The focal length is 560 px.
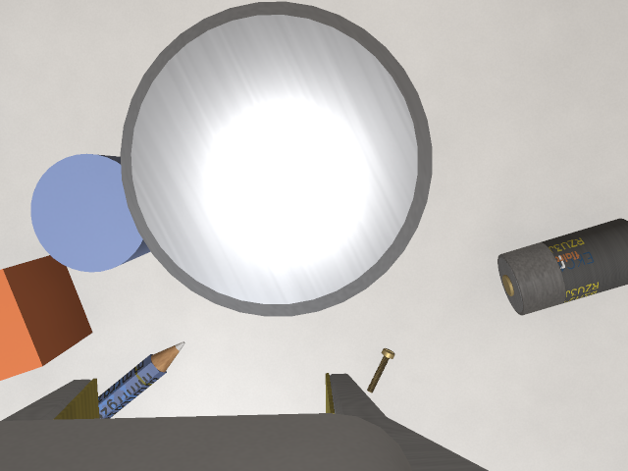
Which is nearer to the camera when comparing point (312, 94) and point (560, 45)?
point (312, 94)

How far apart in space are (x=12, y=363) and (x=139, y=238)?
3.50 inches

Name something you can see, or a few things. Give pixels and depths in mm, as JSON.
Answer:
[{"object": "cylinder", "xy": [85, 214], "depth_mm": 158}, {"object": "bolt", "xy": [381, 368], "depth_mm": 242}, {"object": "pencil", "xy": [136, 381], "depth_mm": 239}, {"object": "battery", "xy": [566, 267], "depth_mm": 213}, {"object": "can", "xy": [276, 159], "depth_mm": 128}]

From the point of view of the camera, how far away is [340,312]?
24.3cm

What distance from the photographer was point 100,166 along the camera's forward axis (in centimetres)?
15.6

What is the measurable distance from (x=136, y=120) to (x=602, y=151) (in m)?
0.19

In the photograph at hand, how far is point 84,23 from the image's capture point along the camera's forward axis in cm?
23.3

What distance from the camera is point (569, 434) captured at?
0.25 metres

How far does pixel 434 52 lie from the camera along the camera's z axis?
0.23m

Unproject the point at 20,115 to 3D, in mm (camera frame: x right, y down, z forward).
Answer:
(-125, -51, 238)

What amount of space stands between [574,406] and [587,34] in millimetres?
159

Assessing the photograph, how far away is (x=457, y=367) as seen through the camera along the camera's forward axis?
24.5 cm

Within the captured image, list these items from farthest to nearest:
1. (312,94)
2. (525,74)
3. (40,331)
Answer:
(525,74)
(40,331)
(312,94)

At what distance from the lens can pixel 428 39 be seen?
0.23 metres

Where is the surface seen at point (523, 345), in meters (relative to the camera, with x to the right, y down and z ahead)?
(0.091, 0.048, 0.243)

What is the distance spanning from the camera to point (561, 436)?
0.810 ft

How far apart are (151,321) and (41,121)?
0.321 ft

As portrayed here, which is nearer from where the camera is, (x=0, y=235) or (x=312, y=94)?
(x=312, y=94)
